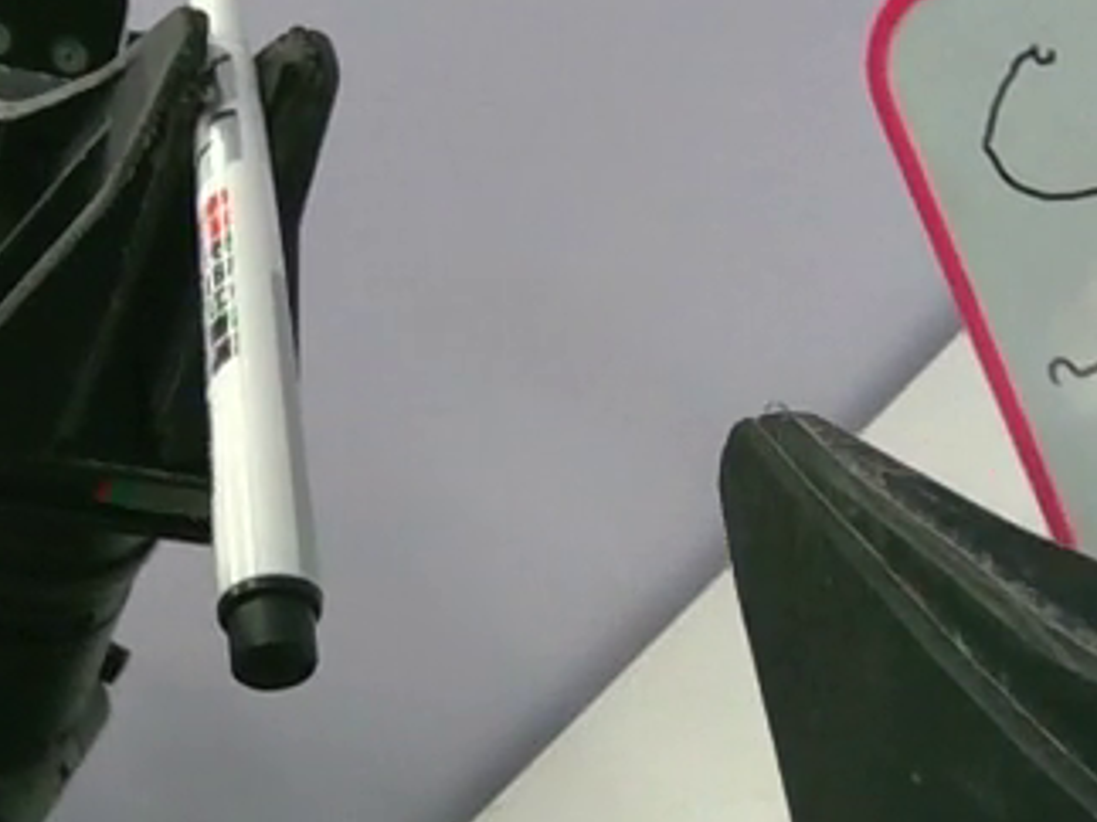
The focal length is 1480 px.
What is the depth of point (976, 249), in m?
0.342
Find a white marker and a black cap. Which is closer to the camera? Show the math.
White marker: at (246, 253), depth: about 18.0 cm
Black cap: at (266, 606), depth: about 14.5 cm
Compare the depths: 14.5 < 18.0
Closer: black cap
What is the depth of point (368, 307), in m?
0.754
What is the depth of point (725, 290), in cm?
77.9
